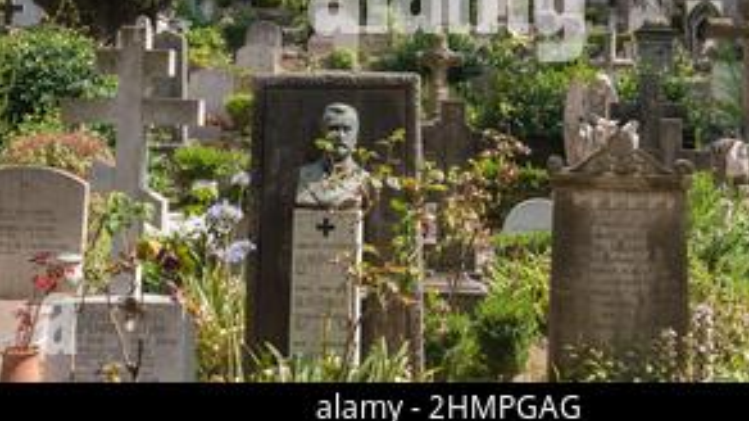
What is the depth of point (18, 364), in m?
5.922
